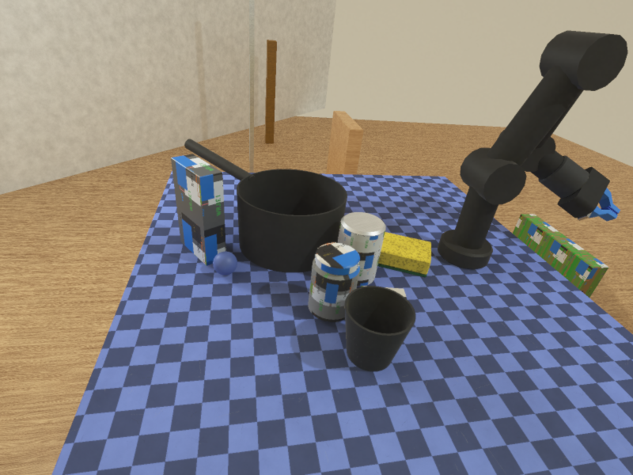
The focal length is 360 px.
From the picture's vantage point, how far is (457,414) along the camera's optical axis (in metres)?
0.44

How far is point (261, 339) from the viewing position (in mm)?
507

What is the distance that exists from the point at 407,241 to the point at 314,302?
0.26 metres

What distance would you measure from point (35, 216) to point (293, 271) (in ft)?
7.62

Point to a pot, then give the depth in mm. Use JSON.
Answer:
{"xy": [284, 195], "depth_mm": 771}

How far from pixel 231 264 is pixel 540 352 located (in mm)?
489

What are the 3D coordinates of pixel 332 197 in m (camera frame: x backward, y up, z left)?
(-0.730, 0.080, -0.032)

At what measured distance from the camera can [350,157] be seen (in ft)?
6.81

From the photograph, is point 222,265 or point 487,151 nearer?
point 222,265

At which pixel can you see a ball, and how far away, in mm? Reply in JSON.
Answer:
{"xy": [225, 263], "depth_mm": 594}

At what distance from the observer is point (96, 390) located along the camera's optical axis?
0.42 metres

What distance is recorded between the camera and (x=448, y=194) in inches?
39.69

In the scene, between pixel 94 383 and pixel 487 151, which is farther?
pixel 487 151

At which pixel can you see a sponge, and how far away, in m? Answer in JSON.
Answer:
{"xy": [405, 254], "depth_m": 0.661}

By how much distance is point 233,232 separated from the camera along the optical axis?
0.74 meters

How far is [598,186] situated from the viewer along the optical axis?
73.0 cm

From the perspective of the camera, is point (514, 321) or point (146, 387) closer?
point (146, 387)

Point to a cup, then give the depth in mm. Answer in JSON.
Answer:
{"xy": [378, 318], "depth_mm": 514}

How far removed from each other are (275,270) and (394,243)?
0.753 ft

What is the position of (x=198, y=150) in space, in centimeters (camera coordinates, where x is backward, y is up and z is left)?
(-73.7, 17.5, 23.7)

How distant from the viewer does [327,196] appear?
2.437ft
